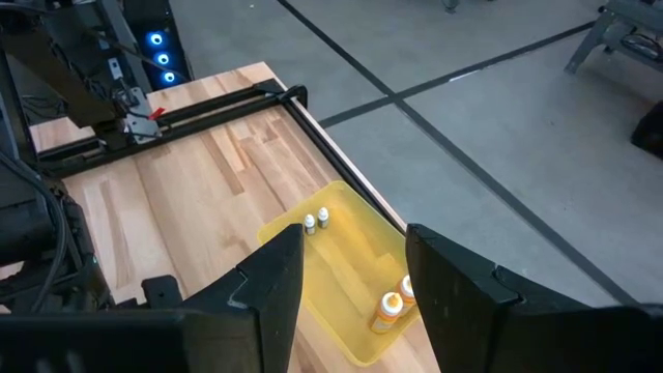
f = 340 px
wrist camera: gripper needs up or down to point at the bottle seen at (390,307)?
Down
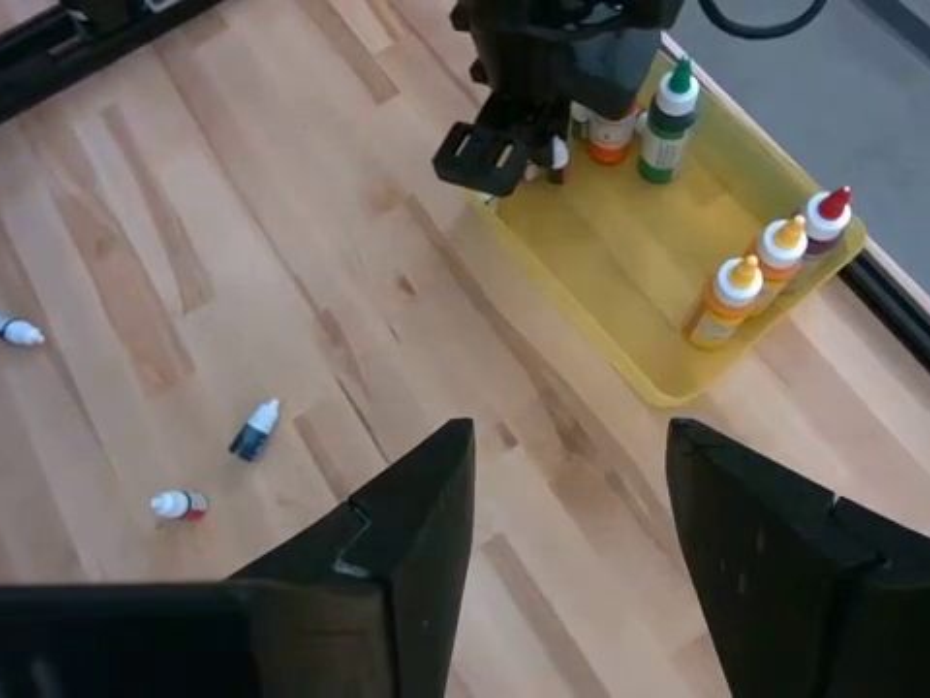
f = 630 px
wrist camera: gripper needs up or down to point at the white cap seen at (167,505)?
Down
